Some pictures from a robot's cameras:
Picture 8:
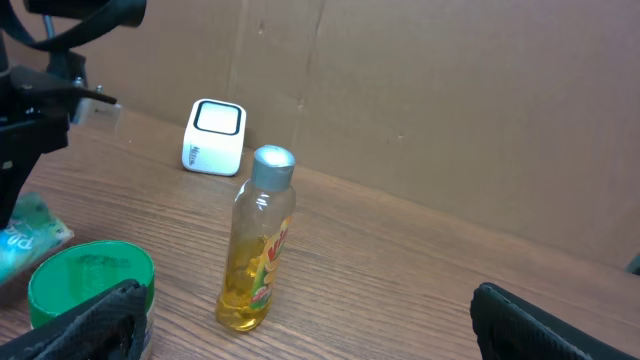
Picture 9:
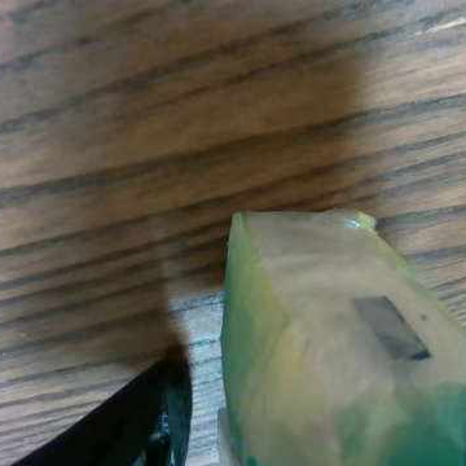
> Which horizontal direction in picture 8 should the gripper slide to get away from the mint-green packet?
right
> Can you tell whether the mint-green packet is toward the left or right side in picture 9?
right
